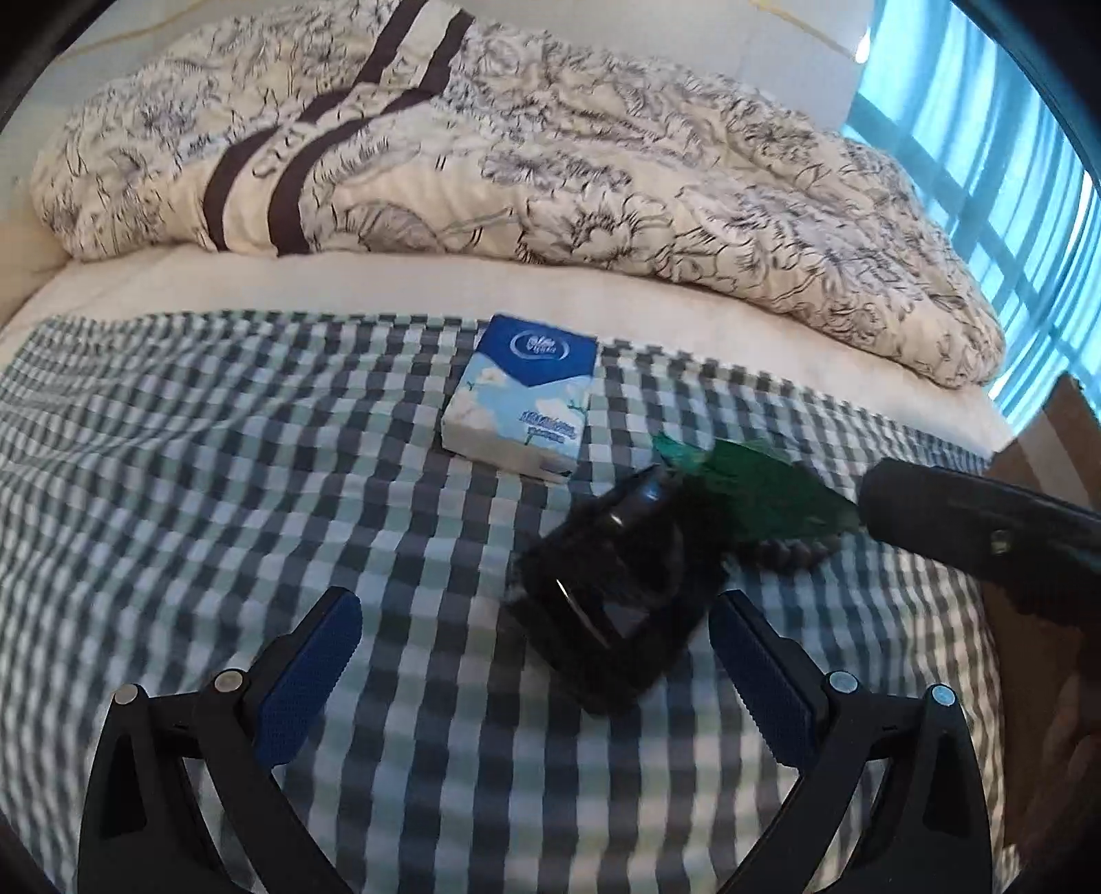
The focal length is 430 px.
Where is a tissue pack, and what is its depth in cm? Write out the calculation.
Location: (527, 396)
Edges: (460, 379), (586, 414)
Size in pixels = √((586 − 460)² + (414 − 379)²) = 131 px
True size ≈ 5.2 cm
Depth = focal length × true size / size in pixels = 430 × 5.2 / 131 = 17.1 cm
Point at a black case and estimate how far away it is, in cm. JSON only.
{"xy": [613, 606], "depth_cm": 10.1}
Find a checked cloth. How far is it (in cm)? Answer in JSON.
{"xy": [207, 482], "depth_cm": 13.8}
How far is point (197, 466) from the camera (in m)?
0.14
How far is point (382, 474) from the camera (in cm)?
15.4
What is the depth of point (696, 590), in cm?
11.8
